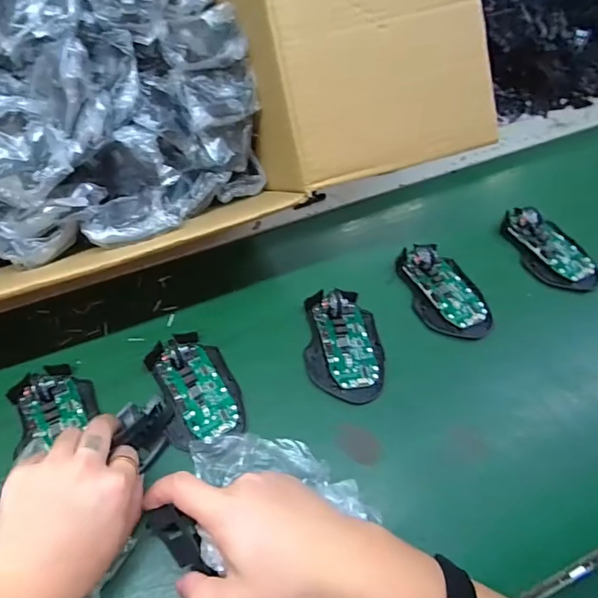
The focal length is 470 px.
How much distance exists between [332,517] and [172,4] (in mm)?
457

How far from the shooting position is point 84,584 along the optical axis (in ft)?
0.92

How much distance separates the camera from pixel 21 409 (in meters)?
0.39

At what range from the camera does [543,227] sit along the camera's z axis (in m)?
0.58

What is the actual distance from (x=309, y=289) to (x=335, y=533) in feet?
0.83

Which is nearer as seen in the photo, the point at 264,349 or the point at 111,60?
the point at 111,60

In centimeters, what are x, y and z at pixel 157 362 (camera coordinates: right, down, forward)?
(-13.5, 6.0, 43.3)

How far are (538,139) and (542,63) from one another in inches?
4.59

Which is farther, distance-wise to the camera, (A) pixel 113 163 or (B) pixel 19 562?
(A) pixel 113 163

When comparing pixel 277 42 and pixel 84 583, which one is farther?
pixel 277 42

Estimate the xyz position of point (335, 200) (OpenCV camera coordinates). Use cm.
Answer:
(4.2, -12.4, 59.3)

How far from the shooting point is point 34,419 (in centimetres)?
38.7

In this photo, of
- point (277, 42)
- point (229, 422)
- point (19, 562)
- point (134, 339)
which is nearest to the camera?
point (19, 562)

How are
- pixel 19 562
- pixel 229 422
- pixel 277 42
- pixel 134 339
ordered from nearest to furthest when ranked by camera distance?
1. pixel 19 562
2. pixel 277 42
3. pixel 229 422
4. pixel 134 339

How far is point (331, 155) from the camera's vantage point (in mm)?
400

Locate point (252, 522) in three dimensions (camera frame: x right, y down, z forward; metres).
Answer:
(-0.032, 0.142, 0.306)

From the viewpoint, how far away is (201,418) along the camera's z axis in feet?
1.35

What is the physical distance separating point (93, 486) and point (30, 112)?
0.907 feet

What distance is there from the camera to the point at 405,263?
0.53 m

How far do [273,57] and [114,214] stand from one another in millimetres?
181

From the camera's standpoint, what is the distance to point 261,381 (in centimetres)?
44.9

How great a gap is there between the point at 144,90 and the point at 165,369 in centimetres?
25.4

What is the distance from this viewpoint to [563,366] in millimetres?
499
